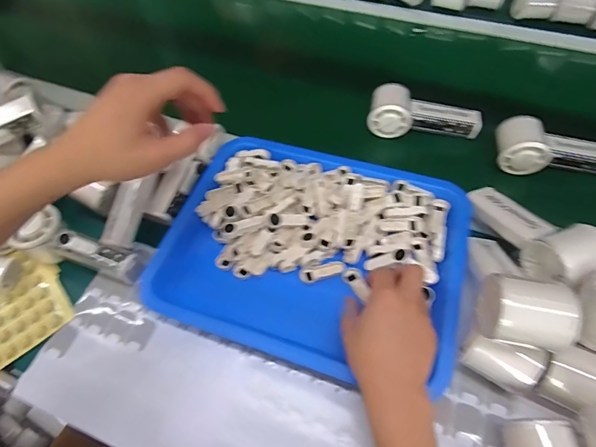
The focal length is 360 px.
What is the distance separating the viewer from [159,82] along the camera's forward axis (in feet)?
0.881

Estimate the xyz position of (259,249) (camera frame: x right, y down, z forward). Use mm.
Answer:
(-46, 30, 433)

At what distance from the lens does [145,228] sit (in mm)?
448

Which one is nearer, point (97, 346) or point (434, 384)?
point (434, 384)

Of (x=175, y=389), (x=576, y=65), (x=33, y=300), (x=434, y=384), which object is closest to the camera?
(x=434, y=384)

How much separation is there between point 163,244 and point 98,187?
110 mm

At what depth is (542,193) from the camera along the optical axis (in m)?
0.505

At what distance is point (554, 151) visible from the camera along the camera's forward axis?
1.551 ft

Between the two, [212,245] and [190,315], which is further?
[212,245]

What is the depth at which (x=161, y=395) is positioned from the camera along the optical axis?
36.8cm

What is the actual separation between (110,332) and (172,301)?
0.075 metres

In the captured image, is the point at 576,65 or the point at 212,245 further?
the point at 576,65

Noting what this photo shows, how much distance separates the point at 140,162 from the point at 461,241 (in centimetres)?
34.4

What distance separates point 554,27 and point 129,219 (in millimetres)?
820

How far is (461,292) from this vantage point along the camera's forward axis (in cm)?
37.6

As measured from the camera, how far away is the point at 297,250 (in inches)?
16.77

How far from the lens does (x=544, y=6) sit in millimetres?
674

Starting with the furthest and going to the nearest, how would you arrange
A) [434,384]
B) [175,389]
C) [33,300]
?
1. [33,300]
2. [175,389]
3. [434,384]

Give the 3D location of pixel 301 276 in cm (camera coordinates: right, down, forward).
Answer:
(0.4, 6.1, 41.9)

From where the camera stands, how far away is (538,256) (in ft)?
1.227

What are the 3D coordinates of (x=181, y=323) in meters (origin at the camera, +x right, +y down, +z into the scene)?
(-0.129, 0.111, 0.405)

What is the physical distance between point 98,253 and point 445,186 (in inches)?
16.71

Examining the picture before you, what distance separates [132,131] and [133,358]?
251 mm
